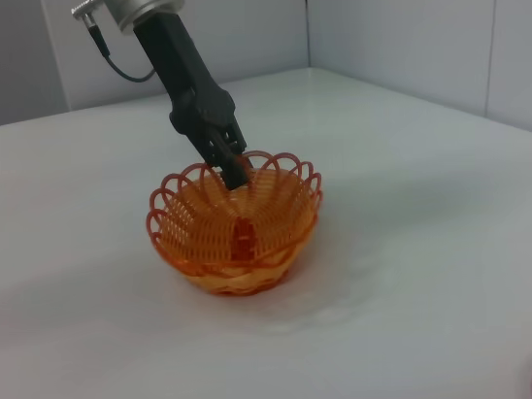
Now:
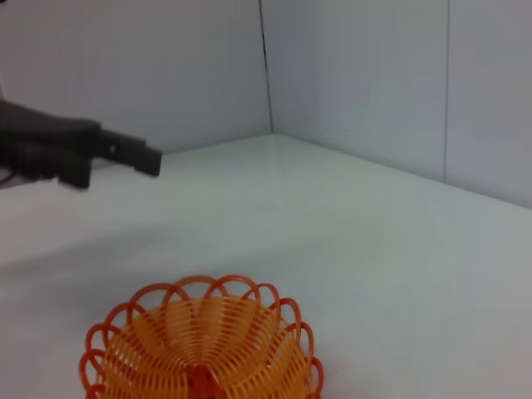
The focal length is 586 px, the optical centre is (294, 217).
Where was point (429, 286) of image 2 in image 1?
[464, 217]
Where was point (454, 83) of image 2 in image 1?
[501, 15]
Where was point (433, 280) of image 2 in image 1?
[468, 210]
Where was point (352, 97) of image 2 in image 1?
[394, 29]
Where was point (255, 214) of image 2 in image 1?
[293, 144]
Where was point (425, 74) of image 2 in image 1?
[471, 4]
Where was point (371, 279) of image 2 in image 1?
[406, 208]
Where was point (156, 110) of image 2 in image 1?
[195, 40]
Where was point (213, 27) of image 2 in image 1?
out of view
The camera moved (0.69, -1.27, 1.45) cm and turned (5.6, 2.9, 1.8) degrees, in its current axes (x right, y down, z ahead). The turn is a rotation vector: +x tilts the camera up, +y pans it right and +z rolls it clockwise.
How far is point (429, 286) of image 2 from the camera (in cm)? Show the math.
In image 1: (464, 217)
Lens distortion: small
Without the rotation = (464, 217) rotated by (-5.6, -2.9, -1.8) degrees = (434, 269)
Disparity in y = 269 - 286 = -17 px
Pixels from centre = 269 - 217 = 52 px
Depth = (focal length * move down - pixels from centre * move ahead) / disparity = (586 * (-1.27) - 52 * 1.45) / (-17) = (-744.22 - 75.4) / (-17) = -819.62 / (-17) = 48.2 cm
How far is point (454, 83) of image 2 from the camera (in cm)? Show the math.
In image 1: (501, 15)
Lens distortion: small
Without the rotation = (501, 15) rotated by (-5.6, -2.9, -1.8) degrees = (458, 74)
Disparity in y = 74 - 83 = -9 px, too small to triangulate
Depth by eye ≈ 66.7 cm
